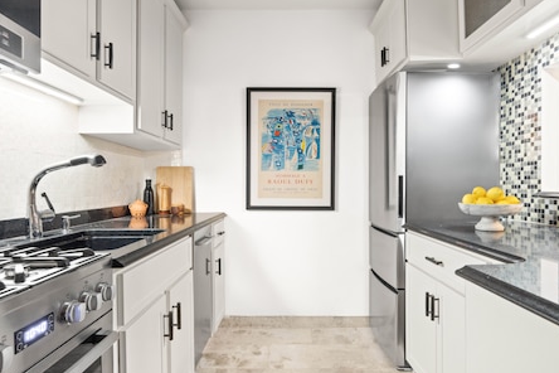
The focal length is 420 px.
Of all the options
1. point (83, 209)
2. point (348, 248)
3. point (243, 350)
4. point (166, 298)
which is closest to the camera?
point (166, 298)

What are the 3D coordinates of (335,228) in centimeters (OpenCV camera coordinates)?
(47, 36, 343)

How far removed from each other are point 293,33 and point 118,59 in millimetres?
1767

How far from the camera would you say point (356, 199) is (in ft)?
11.2

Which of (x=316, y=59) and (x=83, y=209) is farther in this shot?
(x=316, y=59)

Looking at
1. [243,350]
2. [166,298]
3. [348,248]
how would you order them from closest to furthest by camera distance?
1. [166,298]
2. [243,350]
3. [348,248]

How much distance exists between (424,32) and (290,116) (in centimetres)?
124

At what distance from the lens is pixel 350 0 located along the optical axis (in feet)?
11.0

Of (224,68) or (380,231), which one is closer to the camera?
(380,231)

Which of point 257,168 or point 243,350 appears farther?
point 257,168

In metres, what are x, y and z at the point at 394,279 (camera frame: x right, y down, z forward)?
(0.73, 0.58, 2.55)

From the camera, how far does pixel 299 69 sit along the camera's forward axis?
3492 millimetres

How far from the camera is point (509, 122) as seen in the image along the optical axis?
2.55 metres

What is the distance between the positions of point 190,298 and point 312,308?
4.83ft

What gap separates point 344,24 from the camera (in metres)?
3.50

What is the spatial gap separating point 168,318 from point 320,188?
6.31 ft

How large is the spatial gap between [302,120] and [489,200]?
5.84 feet

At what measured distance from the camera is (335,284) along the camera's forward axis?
3413 mm

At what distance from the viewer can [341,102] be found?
3.46 m

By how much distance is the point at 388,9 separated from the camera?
298cm

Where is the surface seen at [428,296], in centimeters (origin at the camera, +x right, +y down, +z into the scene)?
(78, 57, 210)

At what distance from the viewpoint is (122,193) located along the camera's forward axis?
9.74ft

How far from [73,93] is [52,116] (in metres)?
0.16
